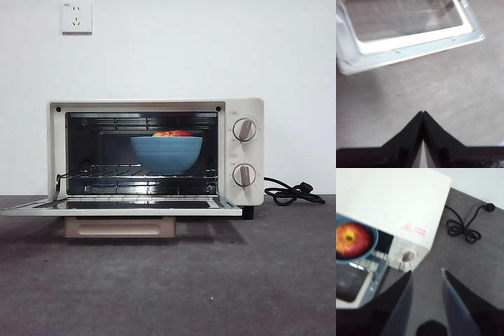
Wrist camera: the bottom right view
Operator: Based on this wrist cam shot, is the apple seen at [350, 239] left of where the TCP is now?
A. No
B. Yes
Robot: B
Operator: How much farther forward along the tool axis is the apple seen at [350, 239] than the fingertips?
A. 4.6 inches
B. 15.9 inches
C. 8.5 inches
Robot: C
